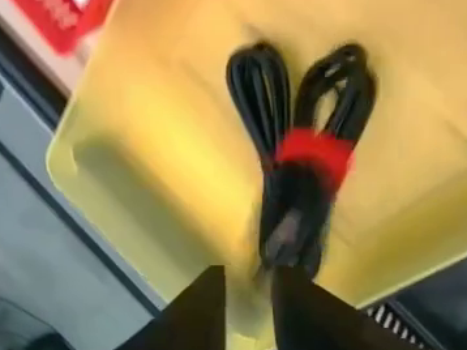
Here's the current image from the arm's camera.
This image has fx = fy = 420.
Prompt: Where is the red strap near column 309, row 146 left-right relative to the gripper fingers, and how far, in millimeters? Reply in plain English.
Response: With respect to the gripper tips, the lateral displacement of the red strap near column 309, row 146 is 39 mm to the right.

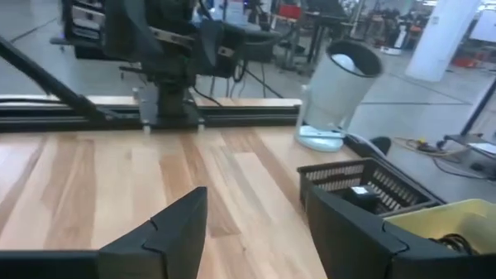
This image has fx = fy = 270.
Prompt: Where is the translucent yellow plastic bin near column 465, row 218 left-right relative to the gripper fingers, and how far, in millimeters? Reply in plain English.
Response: With respect to the gripper tips, the lateral displacement of the translucent yellow plastic bin near column 465, row 218 is 300 mm to the right.

